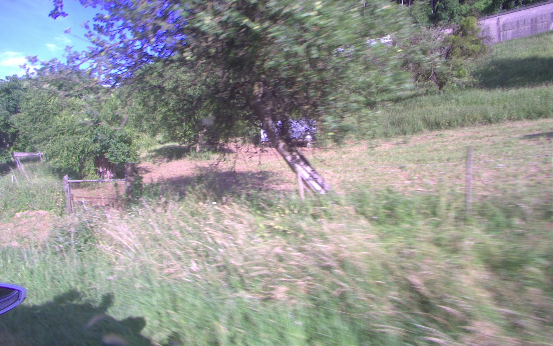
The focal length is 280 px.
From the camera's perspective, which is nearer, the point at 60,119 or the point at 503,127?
the point at 60,119

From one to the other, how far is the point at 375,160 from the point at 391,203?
9570mm

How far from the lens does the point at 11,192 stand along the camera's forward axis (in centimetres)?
1096

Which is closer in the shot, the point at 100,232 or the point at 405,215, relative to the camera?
the point at 405,215

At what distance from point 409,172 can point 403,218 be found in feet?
23.4

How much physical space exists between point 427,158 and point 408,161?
0.81 m

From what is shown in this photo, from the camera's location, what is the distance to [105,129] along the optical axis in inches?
622

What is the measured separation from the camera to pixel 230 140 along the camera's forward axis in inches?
248

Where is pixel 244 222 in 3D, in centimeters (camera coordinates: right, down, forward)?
(-54, 71, 477)

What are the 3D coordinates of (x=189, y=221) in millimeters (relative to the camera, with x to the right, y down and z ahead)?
(-1742, 837, 5642)

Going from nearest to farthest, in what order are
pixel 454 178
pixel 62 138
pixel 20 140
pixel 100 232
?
pixel 100 232 → pixel 454 178 → pixel 62 138 → pixel 20 140

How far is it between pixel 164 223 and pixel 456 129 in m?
22.1

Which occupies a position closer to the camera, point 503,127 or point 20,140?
point 503,127

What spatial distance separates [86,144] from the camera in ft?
47.4

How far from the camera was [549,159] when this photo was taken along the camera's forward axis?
349 inches

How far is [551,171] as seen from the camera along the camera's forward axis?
25.3ft

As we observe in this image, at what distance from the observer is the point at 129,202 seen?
7.80 metres

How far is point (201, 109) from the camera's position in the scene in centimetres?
597

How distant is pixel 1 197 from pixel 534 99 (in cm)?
3082

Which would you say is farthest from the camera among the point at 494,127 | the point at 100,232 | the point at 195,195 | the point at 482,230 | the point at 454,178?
the point at 494,127

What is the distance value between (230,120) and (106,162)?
15102mm

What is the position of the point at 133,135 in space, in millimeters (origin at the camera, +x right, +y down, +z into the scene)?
(-8641, -2495, 17030)

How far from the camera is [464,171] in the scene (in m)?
9.87
